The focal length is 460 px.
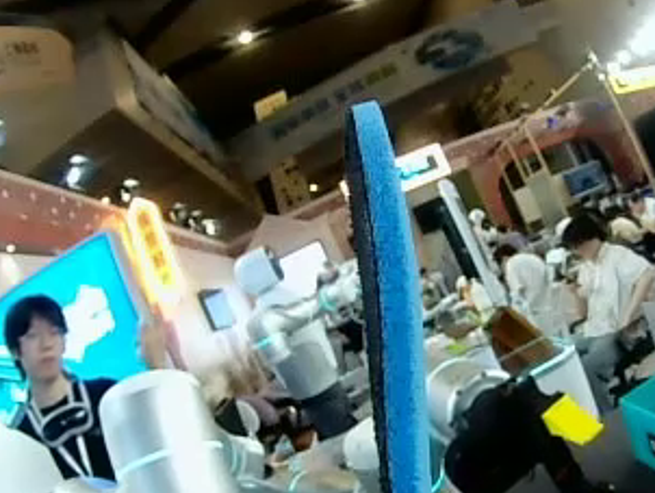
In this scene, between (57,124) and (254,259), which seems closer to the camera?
(254,259)

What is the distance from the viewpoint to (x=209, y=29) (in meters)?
5.79

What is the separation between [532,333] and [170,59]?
20.245ft

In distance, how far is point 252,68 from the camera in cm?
697.9

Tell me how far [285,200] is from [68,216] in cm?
414.4

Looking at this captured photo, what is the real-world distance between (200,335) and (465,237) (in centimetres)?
380.9

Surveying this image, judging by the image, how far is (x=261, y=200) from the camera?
7.96m

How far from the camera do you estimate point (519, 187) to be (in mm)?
6513

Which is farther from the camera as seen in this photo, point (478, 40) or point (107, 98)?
point (478, 40)

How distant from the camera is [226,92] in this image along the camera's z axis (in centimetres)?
710.3

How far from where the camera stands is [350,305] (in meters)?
1.77

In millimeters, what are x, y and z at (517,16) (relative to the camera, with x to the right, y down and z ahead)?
(2646, -3679, 5974)

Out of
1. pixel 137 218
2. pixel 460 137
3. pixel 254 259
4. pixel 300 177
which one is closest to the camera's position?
pixel 254 259

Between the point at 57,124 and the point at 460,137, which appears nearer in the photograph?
the point at 57,124

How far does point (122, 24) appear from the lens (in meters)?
4.96

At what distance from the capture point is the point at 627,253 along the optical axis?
2.03m

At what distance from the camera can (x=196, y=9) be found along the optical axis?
5371 mm

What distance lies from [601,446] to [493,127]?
22.225 ft

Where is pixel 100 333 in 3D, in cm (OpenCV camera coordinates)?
(-77.8, 25.1, 139.4)

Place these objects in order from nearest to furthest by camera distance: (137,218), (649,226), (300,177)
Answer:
(649,226), (137,218), (300,177)

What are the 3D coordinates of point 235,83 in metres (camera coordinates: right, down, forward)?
(-1.570, -2.669, 7.060)

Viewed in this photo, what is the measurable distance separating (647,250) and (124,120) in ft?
18.91

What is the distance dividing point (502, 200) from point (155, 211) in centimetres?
497.0
